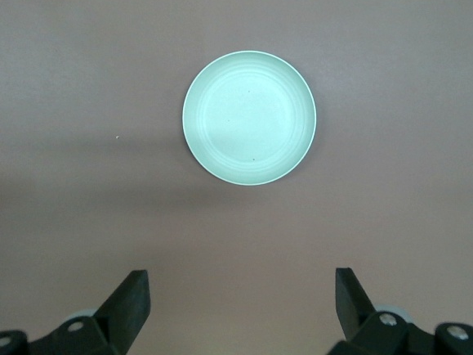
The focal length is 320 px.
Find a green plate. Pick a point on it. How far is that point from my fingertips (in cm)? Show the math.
Where the fingertips would meet: at (242, 275), depth ≈ 16.4 cm
Green plate: at (249, 110), depth ≈ 54.5 cm
Ahead = object depth − fingertip depth = 54.5 − 16.4 = 38.1 cm
Right of the fingertips ≈ -1.3 cm
Down from the fingertips ≈ -14.6 cm
Straight-line distance = √(ahead² + right² + down²) = √(38.1² + (-1.3)² + (-14.6)²) = 40.8 cm
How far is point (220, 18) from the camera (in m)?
0.523
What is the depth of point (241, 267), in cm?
59.6
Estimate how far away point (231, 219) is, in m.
0.581
